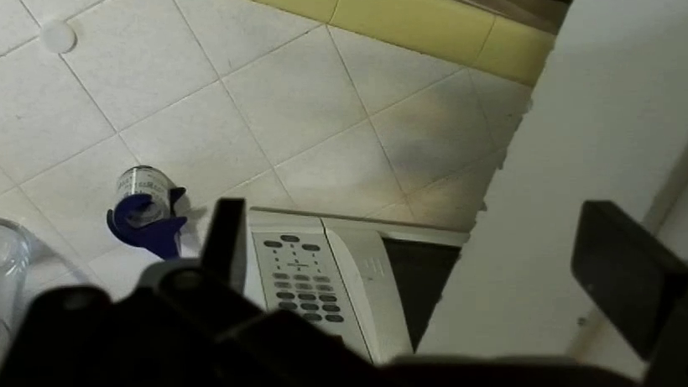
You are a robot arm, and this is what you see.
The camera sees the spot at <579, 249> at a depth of 6 in.
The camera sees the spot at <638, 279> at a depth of 5 in.
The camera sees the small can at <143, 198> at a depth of 21 in.
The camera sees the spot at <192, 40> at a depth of 21 in.
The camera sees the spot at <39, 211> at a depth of 23 in.
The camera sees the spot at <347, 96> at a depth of 23 in.
